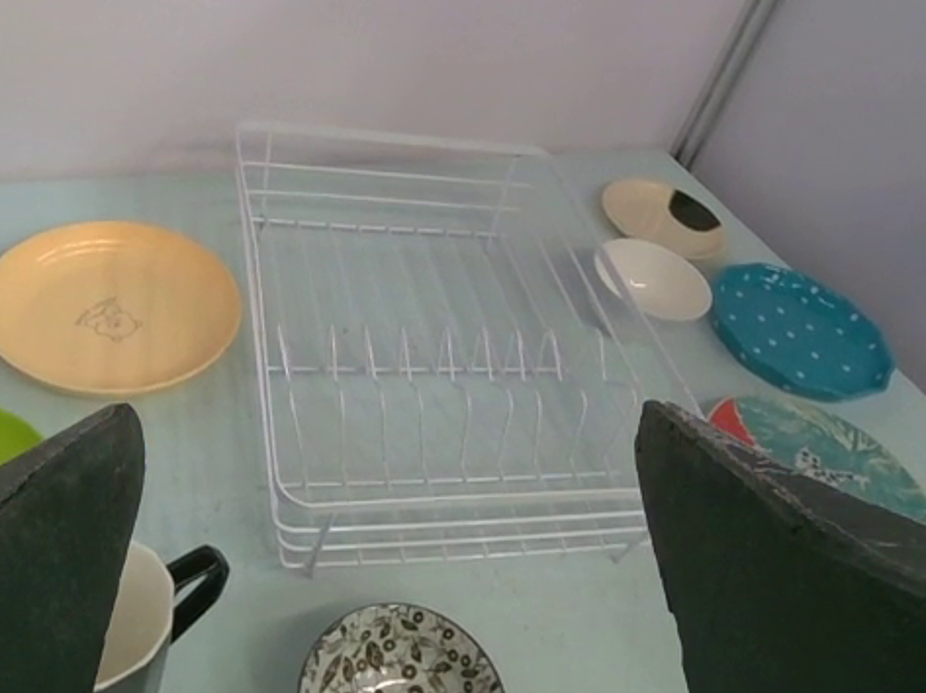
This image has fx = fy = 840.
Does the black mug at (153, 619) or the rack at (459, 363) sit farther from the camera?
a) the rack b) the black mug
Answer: a
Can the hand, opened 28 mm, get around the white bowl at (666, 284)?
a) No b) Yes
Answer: a
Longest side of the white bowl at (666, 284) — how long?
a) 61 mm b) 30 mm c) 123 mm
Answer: c
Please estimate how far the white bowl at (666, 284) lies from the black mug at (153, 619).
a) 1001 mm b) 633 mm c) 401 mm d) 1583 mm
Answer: b
